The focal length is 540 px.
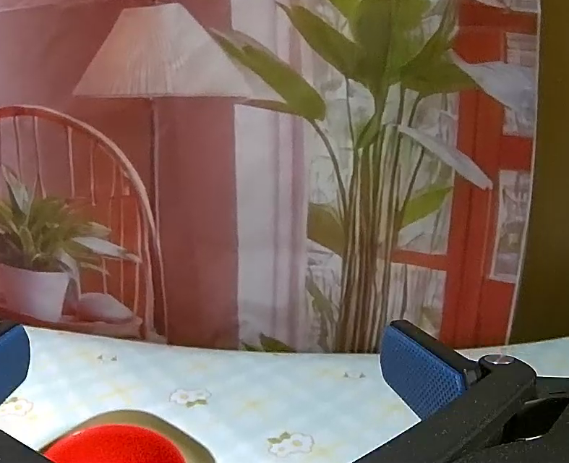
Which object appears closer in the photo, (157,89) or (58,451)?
(58,451)

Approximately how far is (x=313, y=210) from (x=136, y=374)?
0.308m

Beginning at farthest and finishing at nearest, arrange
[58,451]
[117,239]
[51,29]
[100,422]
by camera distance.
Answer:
[117,239], [51,29], [100,422], [58,451]

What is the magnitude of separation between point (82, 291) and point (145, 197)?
0.191 m

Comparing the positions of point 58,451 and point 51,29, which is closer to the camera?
point 58,451

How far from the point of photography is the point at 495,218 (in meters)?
0.681

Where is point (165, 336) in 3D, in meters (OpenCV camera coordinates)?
(-0.179, 0.161, 0.804)

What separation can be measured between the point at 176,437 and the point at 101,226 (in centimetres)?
38.7

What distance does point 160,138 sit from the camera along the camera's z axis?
2.290ft

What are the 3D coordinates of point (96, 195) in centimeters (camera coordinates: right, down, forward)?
(-26.5, -4.9, 73.3)

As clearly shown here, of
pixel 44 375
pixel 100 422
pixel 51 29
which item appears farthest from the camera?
pixel 51 29

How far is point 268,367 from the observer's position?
0.667m

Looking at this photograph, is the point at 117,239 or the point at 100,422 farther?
the point at 117,239

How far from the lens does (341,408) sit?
1.899ft

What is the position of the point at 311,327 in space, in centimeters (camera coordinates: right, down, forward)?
(4.1, 13.6, 76.5)

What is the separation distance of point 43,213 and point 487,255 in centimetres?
64.0

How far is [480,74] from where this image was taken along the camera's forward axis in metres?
0.627

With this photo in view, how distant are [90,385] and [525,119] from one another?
633mm

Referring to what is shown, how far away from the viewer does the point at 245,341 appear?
0.788 metres

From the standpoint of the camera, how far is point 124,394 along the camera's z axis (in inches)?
23.27

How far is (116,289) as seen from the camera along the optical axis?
0.781 m

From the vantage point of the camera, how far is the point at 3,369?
0.109 metres

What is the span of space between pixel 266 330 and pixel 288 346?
4.0 cm
